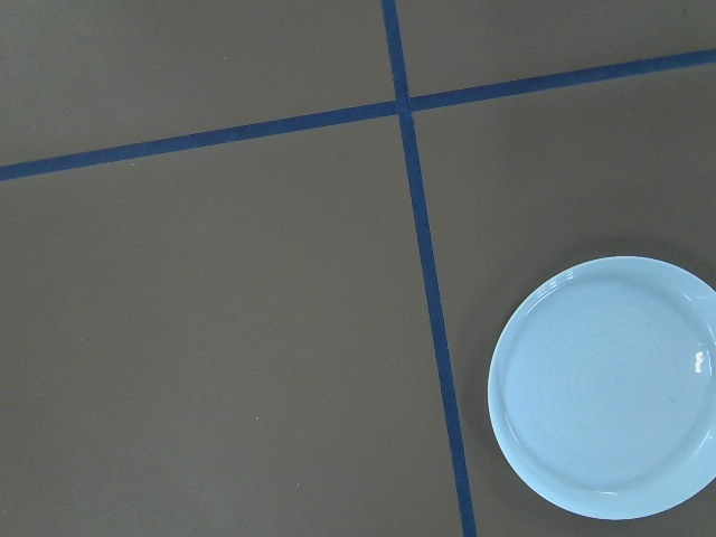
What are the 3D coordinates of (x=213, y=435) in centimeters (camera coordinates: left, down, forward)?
(11.0, 11.9, 39.9)

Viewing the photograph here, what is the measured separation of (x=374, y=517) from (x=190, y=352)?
186mm

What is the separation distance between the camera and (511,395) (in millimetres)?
388

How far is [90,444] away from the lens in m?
0.40

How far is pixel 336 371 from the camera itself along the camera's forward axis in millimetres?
395

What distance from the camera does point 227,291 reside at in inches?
15.48

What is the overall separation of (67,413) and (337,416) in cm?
20.6

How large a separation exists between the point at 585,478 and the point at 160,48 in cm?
44.4

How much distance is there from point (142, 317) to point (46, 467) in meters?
0.14

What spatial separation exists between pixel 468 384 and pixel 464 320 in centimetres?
4.8

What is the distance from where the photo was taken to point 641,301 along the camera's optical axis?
38.1 cm

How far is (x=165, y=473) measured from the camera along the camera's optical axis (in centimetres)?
40.2

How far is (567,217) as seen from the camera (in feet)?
1.26

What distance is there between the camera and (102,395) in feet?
1.31

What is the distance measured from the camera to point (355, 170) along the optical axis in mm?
386

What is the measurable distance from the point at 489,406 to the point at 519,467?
49 mm

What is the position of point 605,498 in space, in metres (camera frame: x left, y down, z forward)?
(-0.182, 0.162, 0.386)

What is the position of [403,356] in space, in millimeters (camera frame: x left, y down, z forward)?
(-34, 58, 393)
